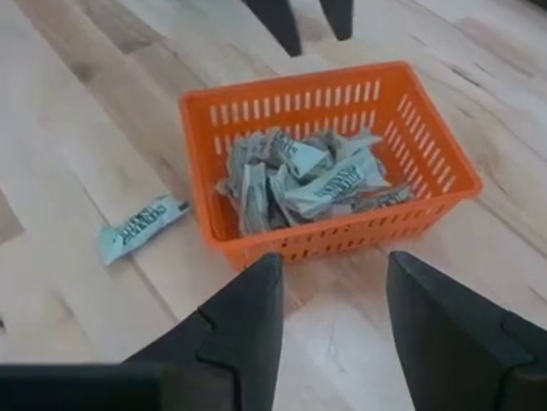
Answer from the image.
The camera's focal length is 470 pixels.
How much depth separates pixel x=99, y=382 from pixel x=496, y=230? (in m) 0.268m.
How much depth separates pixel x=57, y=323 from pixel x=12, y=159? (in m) 0.066m.
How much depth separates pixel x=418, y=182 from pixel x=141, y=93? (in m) 0.068m.
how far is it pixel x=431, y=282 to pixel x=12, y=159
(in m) 0.329m.
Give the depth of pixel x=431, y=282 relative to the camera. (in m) 0.088m.
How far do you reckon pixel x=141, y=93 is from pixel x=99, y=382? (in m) 0.363m.
